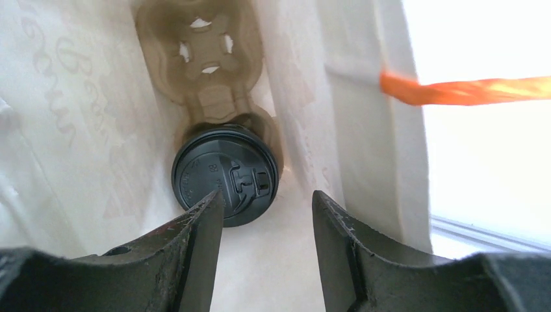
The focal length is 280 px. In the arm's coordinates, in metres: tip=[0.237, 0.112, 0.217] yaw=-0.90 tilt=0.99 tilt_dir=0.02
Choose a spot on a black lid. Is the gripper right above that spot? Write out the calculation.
Black lid: pixel (224, 162)
Spot straight below the gripper: (210, 178)
Offset right in the image ≈ 0.007 m
Offset up in the image ≈ 0.011 m
Image right, in the arm's axes = (cos(yaw), sin(yaw)) = (cos(-0.90), sin(-0.90)) = (0.622, -0.783)
Image up, in the arm's axes = (-sin(yaw), cos(yaw)) = (0.783, 0.622)
Move = offset right · image right + offset up · image up = 0.007 · (0.622, -0.783) + 0.011 · (0.783, 0.622) = (0.013, 0.001) m
Goal = tip + move = (0.237, 0.112) + (0.013, 0.001) = (0.250, 0.113) m
Length of the move = √(0.013² + 0.001²) = 0.013 m
Lined up (within 0.02 m)? 0.013 < 0.02, so yes
